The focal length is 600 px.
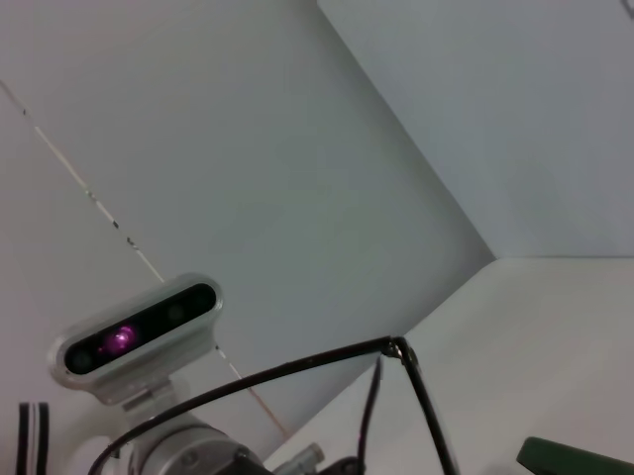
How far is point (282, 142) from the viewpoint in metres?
0.73

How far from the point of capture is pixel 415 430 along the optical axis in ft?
1.97

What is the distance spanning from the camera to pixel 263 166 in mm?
719

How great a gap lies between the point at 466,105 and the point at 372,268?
0.23 metres

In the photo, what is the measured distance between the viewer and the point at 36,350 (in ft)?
2.12

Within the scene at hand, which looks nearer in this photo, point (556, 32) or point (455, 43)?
point (556, 32)

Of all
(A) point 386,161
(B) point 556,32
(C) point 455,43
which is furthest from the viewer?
(A) point 386,161

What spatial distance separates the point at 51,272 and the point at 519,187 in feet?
1.75

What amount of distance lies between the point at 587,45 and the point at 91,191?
507 millimetres

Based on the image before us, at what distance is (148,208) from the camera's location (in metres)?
0.68

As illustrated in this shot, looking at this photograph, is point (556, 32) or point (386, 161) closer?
point (556, 32)

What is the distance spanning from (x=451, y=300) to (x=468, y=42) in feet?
1.16

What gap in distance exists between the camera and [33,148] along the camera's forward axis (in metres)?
0.64

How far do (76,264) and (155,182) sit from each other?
122 millimetres

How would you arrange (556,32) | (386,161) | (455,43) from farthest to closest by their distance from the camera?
(386,161) → (455,43) → (556,32)

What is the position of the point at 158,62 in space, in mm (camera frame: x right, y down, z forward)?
(-186, -200, 684)

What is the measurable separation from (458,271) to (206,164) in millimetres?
367

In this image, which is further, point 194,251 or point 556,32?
point 194,251

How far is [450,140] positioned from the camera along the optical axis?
760 millimetres

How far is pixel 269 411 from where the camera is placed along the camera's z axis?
0.73 metres

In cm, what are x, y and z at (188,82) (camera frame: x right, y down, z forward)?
(-15.5, -18.1, 69.4)

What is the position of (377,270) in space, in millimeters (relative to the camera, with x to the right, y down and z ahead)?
(70, 41, 775)

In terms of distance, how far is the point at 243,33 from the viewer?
718mm
